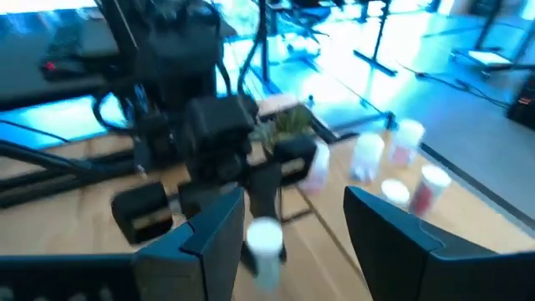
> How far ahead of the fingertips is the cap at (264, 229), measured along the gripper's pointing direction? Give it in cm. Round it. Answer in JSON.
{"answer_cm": 7}
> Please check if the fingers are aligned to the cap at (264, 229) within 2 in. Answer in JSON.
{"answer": false}
